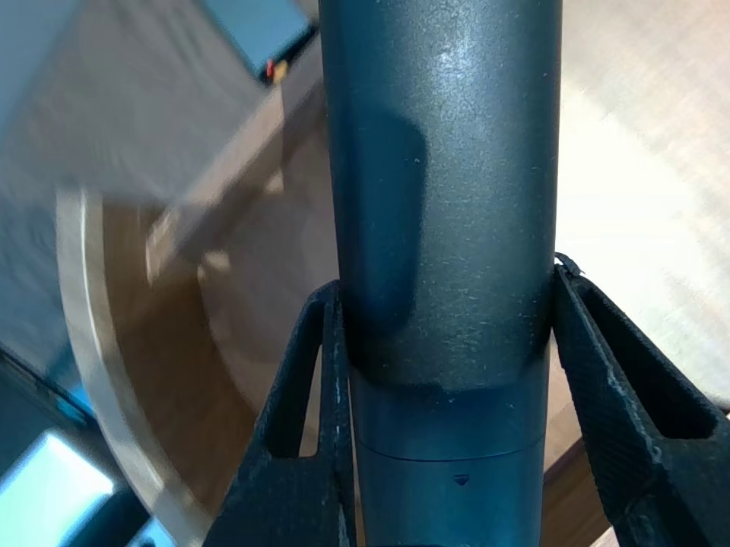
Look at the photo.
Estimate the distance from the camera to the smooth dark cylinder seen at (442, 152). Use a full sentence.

The distance between the lens and the smooth dark cylinder seen at (442, 152) is 0.090m.

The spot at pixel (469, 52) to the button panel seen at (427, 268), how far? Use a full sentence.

I don't see the button panel anywhere in the frame.

